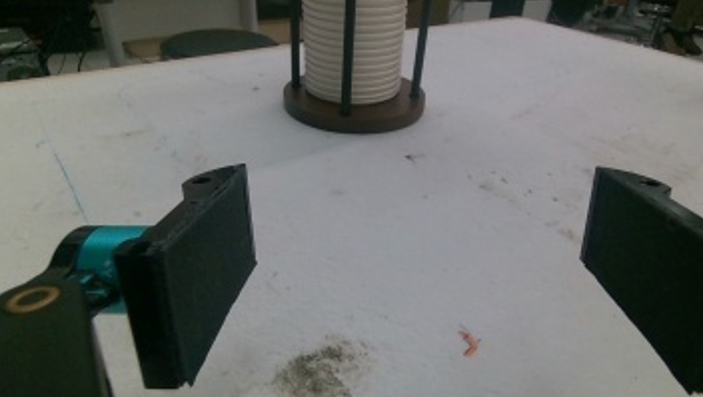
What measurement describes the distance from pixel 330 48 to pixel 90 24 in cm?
250.8

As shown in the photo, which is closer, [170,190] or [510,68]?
[170,190]

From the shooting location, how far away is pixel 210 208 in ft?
0.278

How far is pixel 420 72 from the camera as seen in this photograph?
31.3 cm

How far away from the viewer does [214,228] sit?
86mm

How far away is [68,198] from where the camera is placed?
0.725 feet

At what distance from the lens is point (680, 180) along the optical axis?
0.866ft

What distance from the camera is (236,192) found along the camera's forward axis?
0.331 ft

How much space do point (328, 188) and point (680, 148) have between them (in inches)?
10.49

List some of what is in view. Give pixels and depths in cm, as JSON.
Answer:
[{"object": "small orange scrap", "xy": [470, 342], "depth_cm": 15.7}]

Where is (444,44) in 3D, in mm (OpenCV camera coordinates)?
(111, -184, 507)

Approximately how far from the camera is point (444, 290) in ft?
0.584

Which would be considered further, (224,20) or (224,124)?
(224,20)

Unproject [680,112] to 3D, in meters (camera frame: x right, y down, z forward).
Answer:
(0.296, -0.077, 0.366)

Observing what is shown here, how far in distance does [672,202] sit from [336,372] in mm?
110

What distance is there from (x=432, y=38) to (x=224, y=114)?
32.0cm

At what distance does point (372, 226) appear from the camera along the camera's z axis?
0.211m

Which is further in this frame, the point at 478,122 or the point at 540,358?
the point at 478,122
